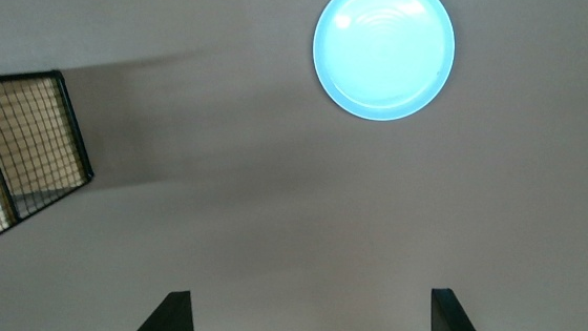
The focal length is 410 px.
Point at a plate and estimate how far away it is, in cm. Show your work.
Pixel: (383, 48)
Endpoints: (312, 47), (455, 47)
Apparent span = 455 - 312 = 143 px
Actual span ≈ 18.9 cm
Distance = focal length · actual span / apparent span = 410 · 18.9 / 143 = 54.2 cm
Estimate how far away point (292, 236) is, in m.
0.617
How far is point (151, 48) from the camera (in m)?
0.539
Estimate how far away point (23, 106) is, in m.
0.483
